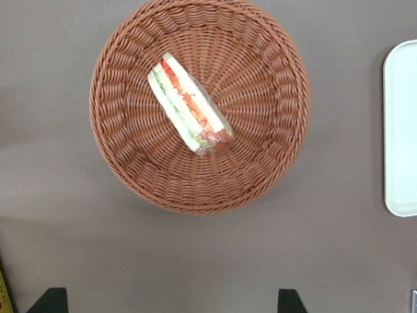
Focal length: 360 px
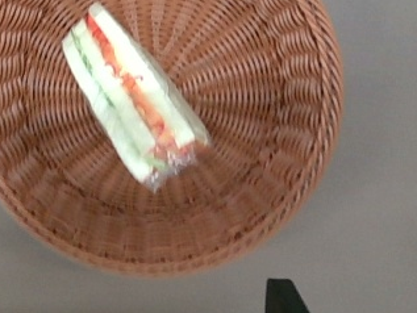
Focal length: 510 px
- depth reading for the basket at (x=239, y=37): 0.42 metres.
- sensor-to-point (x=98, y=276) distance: 0.48 metres.
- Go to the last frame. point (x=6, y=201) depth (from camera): 0.40 metres.
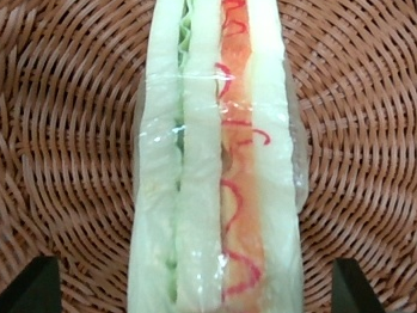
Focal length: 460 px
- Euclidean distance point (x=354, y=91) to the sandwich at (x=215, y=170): 0.11 metres.
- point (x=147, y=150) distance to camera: 0.15 metres.
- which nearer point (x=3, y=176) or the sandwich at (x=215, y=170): The sandwich at (x=215, y=170).
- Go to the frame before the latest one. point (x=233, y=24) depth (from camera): 0.41 metres.
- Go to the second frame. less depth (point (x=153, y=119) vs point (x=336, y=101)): Point (x=153, y=119).
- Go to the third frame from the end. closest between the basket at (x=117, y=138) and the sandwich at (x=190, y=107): The sandwich.
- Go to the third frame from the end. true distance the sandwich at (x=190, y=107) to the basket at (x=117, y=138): 0.13 metres.
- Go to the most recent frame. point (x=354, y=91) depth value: 0.22 metres.
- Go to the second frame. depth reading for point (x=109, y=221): 0.44 metres.
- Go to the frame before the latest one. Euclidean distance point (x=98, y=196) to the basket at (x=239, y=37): 0.18 metres.
